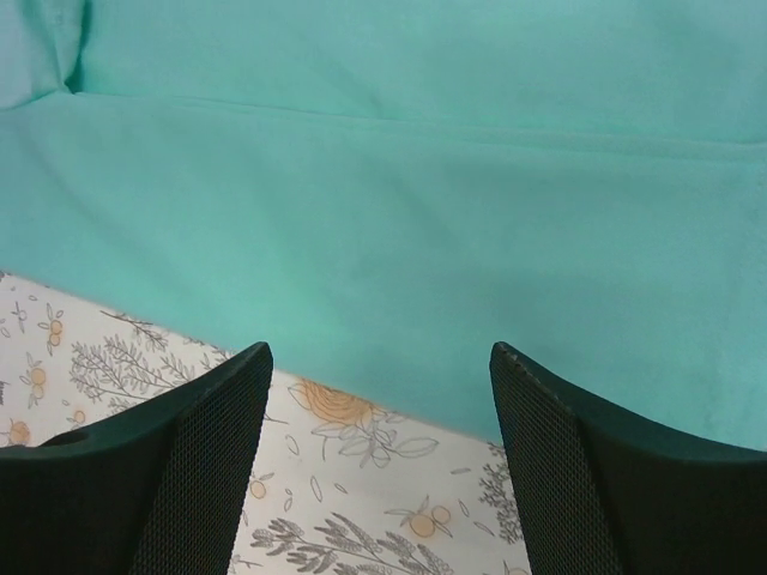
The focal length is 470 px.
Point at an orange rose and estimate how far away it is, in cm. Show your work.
Position in the image: (333, 406)
Endpoints: (303, 395), (369, 418)
Size in pixels = √((369 − 303)² + (418 − 395)²) = 70 px
True size ≈ 3.6 cm
Distance = focal length × true size / size in pixels = 470 × 3.6 / 70 = 24.2 cm
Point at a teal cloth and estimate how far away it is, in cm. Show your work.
Position in the image: (376, 248)
Endpoints: (373, 399), (395, 123)
Size in pixels = √((395 − 373)² + (399 − 123)²) = 277 px
True size ≈ 12.9 cm
Distance = focal length × true size / size in pixels = 470 × 12.9 / 277 = 21.9 cm
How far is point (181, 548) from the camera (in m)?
0.09
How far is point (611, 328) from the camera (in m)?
0.19
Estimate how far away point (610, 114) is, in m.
0.19
